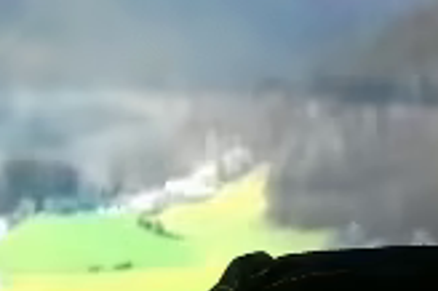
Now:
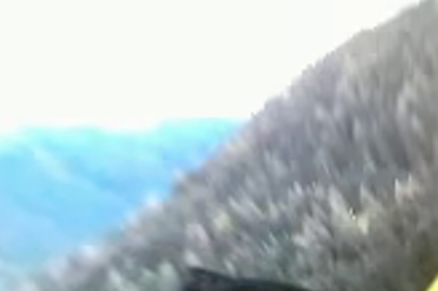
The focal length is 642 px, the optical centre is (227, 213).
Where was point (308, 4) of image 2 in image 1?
out of view
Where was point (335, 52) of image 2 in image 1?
out of view
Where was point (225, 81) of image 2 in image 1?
out of view
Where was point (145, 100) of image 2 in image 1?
out of view
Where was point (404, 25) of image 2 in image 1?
out of view
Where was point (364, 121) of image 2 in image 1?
out of view
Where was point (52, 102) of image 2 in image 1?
out of view
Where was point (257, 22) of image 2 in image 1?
out of view
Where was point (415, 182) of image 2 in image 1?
out of view
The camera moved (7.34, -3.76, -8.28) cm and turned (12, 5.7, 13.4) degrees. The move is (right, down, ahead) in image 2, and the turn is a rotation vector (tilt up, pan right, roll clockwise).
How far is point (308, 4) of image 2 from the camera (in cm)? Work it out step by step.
Same point in image 1: out of view, so can't triangulate
Depth ≈ 55.0 cm
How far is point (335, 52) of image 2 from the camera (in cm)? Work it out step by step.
Same point in image 1: out of view, so can't triangulate
Depth ≈ 53.8 cm
